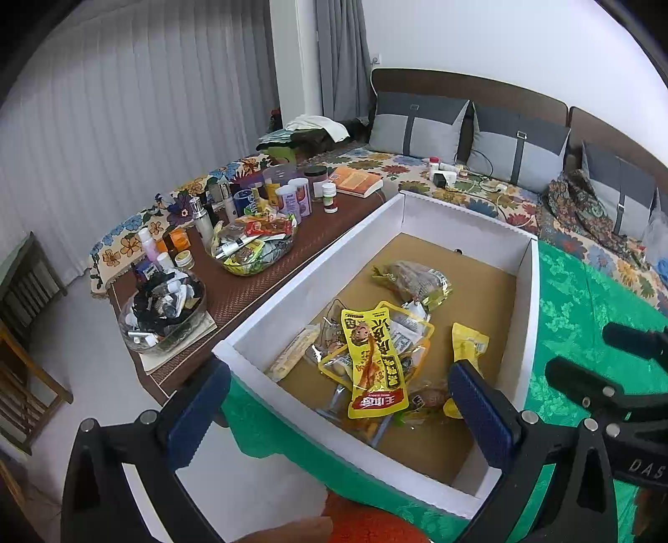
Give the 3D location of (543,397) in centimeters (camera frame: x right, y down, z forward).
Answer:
(31.0, 16.4, 26.7)

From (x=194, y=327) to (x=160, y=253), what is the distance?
1.094 ft

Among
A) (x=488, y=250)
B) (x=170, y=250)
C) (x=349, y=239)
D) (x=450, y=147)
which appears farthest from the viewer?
(x=450, y=147)

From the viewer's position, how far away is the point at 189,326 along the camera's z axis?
476 mm

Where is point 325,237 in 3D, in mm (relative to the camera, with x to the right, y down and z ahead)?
(-32, -144, 729)

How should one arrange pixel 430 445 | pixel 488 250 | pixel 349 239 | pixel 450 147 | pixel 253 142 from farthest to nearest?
1. pixel 253 142
2. pixel 450 147
3. pixel 488 250
4. pixel 349 239
5. pixel 430 445

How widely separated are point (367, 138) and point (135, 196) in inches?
94.08

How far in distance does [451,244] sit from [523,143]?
1011 mm

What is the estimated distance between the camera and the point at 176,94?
1.727 m

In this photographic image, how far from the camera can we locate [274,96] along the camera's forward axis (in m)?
2.545

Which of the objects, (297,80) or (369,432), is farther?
(297,80)

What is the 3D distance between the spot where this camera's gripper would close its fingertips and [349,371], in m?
0.187

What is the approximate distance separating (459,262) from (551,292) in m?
0.231

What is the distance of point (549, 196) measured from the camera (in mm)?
829

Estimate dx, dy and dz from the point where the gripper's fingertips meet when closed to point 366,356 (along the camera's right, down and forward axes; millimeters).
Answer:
(37, 49, 177)

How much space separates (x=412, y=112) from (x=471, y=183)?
593 mm

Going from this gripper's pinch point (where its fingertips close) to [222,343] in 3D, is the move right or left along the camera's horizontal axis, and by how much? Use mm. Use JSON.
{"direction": "left", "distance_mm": 128}

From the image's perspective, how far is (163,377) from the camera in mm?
434

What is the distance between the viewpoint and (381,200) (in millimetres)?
915

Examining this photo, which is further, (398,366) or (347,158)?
(347,158)

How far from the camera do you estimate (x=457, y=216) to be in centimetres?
47.8

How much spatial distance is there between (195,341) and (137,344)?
14.1cm

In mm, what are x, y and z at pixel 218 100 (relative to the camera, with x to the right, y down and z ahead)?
(-1323, -2116, 2112)

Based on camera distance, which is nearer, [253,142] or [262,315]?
[262,315]

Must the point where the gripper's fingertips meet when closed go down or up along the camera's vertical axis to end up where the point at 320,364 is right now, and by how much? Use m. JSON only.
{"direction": "down", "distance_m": 0.064}

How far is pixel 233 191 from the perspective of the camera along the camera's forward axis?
1008 millimetres

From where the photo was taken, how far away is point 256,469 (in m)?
0.891
